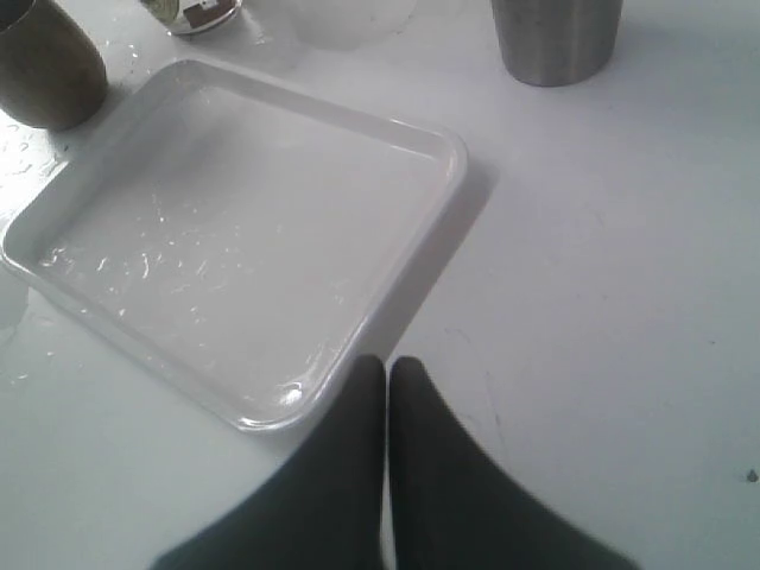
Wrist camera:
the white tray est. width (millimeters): 179
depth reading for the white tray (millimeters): 325
